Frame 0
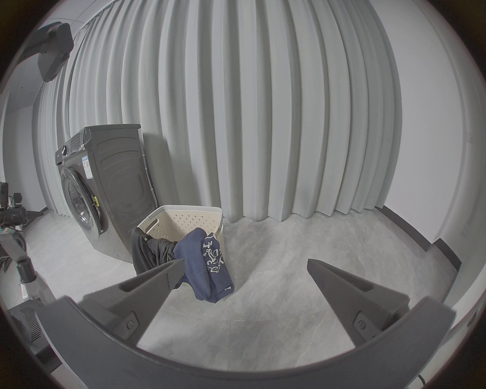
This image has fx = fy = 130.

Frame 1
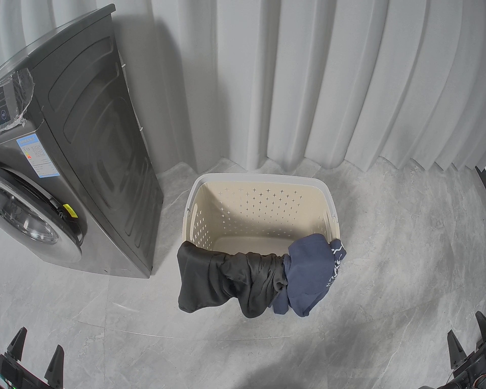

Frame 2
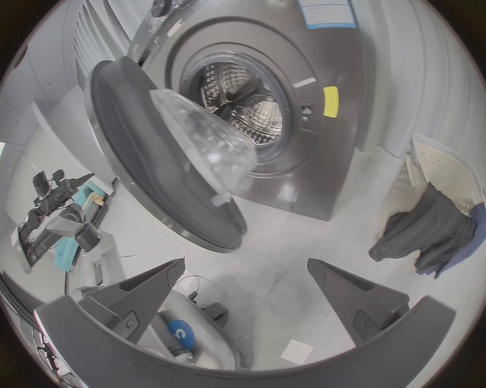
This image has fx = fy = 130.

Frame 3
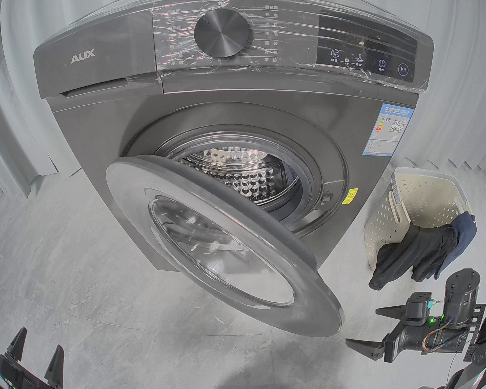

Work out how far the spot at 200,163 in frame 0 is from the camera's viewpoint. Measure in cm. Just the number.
88.6
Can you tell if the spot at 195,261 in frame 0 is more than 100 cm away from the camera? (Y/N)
N
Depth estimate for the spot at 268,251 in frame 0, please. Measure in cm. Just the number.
79.8
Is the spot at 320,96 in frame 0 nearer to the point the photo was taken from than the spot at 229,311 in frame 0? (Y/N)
N
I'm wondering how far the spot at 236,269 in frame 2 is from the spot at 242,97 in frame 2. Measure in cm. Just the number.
77.2
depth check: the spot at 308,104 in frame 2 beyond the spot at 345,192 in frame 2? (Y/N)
N
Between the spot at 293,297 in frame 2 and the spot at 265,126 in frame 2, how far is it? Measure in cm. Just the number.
69.4
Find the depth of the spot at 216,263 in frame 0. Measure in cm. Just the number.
43.1
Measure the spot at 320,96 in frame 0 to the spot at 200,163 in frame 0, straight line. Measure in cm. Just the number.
95.1
